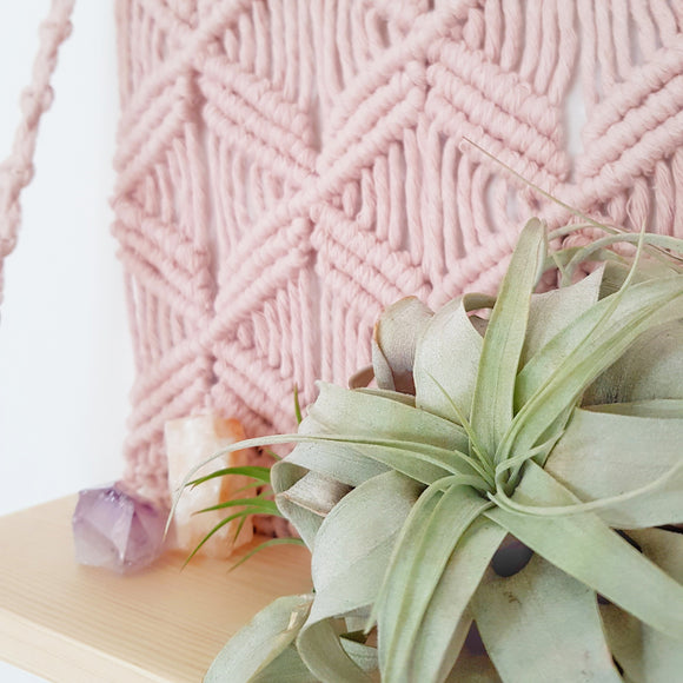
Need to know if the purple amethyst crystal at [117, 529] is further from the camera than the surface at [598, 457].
Yes
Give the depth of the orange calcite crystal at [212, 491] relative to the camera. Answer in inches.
The orange calcite crystal at [212, 491] sits about 19.6 in away.
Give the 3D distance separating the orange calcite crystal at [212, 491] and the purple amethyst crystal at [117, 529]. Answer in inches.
Straight line: 1.7 in.
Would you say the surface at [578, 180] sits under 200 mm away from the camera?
No
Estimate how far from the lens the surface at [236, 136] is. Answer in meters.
0.503 m from the camera.
